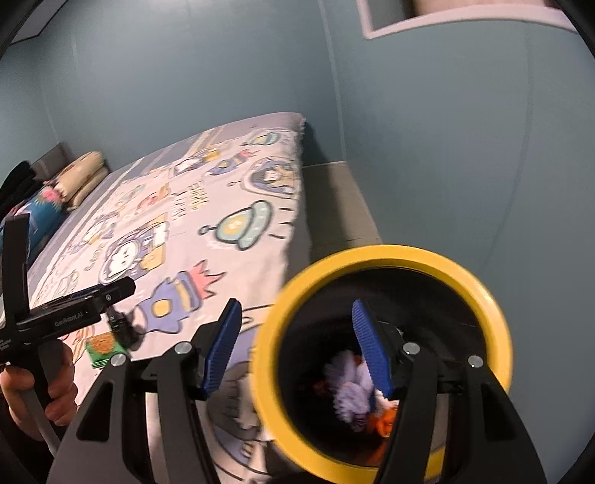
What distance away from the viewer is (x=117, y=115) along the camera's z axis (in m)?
1.281

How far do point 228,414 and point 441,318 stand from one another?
11.54 inches

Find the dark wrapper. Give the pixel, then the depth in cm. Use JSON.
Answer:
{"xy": [123, 330], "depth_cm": 28.4}

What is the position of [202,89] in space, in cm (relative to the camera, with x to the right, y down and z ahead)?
(-66.3, -107.0, 128.7)

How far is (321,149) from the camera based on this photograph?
5.387 ft

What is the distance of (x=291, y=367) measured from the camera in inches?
9.44

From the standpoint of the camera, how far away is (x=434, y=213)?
48.1cm

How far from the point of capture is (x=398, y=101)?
1.702 feet

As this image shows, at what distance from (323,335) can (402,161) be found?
0.564 meters

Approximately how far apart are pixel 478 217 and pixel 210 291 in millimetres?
476

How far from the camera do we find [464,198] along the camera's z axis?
0.346m

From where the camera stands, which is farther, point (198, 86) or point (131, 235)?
point (198, 86)

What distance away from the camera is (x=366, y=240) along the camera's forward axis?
106.0 cm

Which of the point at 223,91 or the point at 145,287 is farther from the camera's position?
the point at 223,91

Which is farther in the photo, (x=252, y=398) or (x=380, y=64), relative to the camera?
(x=380, y=64)

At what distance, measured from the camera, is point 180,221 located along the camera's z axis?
1.836 ft

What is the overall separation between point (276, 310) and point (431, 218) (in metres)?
0.452

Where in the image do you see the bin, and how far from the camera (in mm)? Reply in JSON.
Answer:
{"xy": [378, 261], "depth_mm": 277}

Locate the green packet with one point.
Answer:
[104, 347]

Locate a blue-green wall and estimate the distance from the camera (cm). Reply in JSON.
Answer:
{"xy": [184, 71], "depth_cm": 117.0}

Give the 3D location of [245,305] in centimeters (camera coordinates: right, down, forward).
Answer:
(-7.9, 9.5, 33.7)
